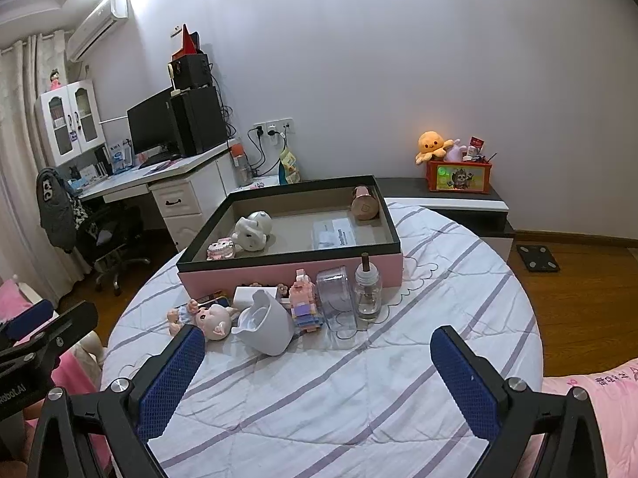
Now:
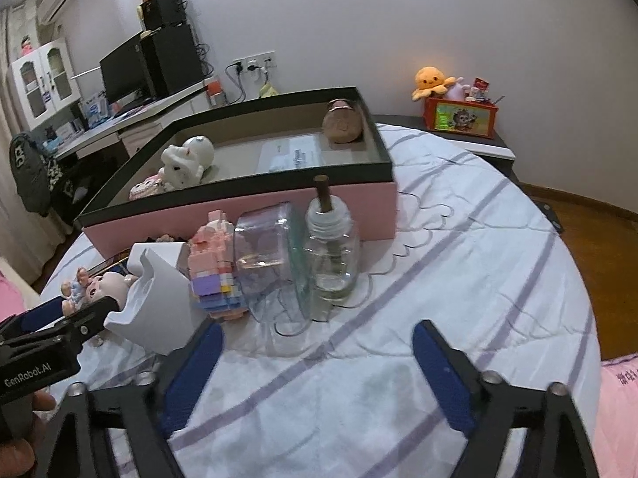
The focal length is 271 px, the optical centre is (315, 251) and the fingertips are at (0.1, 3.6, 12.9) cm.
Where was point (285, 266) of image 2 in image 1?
[348, 301]
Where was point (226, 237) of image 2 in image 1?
[311, 284]
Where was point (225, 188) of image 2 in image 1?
[302, 256]
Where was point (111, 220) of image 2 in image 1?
[207, 270]
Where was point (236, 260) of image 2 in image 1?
[319, 297]
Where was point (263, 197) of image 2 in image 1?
[326, 262]
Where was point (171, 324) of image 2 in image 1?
[276, 334]
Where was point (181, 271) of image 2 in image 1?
[280, 303]
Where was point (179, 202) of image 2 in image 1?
[266, 262]
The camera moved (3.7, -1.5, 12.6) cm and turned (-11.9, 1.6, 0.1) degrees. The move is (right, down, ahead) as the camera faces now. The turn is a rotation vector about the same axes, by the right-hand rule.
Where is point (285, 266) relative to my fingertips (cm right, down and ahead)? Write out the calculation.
In image 1: (348, 301)
Lens distortion: small
Without the rotation = (348, 301) rotated by (11.9, -1.6, -0.1) degrees = (340, 244)
Shift in x = 340 - 285 = 55 px
Pixels from centre = 340 - 315 = 25 px
Depth = (focal length * move right - pixels from centre * move ahead) / shift = (271 * 3.7 - 25 * 12.6) / 55 = (1002.7 - 315) / 55 = 687.7 / 55 = 12.5 cm
Right of the camera = (x - centre x) * depth / focal length = (285 - 315) * 12.5 / 271 = -1.4 cm
Down from the camera = (y - centre y) * depth / focal length = (266 - 251) * 12.5 / 271 = 0.7 cm
Offset = (right, down, depth) - fingertips = (-1.4, 0.7, 12.5) - (0.1, 3.6, 12.9) = (-1.5, -2.9, -0.4) cm
Between the fingers? no
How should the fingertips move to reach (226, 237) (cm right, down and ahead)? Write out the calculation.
In image 1: (311, 284)
Lens distortion: small
Without the rotation = (311, 284) rotated by (11.9, -1.6, -0.1) degrees = (303, 228)
Shift in x = 303 - 226 = 77 px
Pixels from centre = 303 - 315 = -12 px
Depth = (focal length * move right - pixels from centre * move ahead) / shift = (271 * 3.7 - (-12) * 12.6) / 77 = (1002.7 - (-151.2)) / 77 = 1153.9 / 77 = 15.0 cm
Right of the camera ≈ -5.1 cm
Down from the camera ≈ -0.8 cm
Offset = (right, down, depth) - fingertips = (-5.1, -0.8, 15.0) - (0.1, 3.6, 12.9) = (-5.2, -4.4, 2.1) cm
Between the fingers? no
